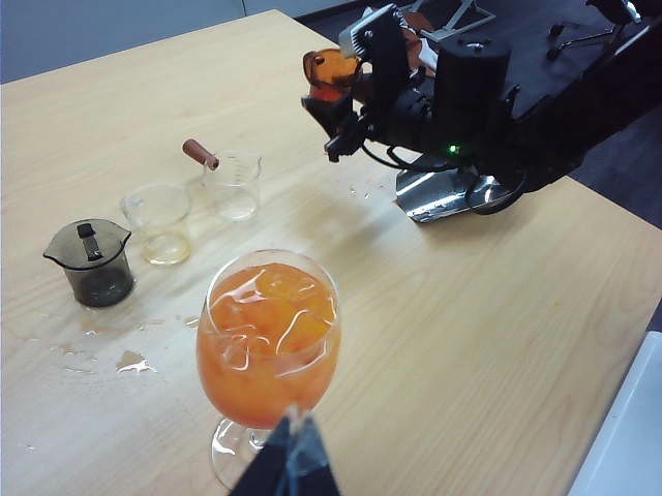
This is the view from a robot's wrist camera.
Need to know the nearer one: the point at column 501, row 402 or the cup located at column 333, row 71. The point at column 501, row 402.
Could you work out the distance between the cup located at column 333, row 71 and the point at column 49, row 410? About 42.0cm.
Can you see whether the point at column 301, row 29 or the point at column 502, row 73 is farther from the camera? The point at column 301, row 29.
Say whether the point at column 594, row 313 sits closer to the lens than the point at column 49, row 410 does. Return a boolean. False
What is the distance between the camera and the point at column 369, row 284? About 49.9cm.
Camera-to-point at column 260, row 417 range? About 23.8cm.
Please compute the straight-line distance between the point at column 301, row 29 and the point at column 501, row 402. About 74.1cm.
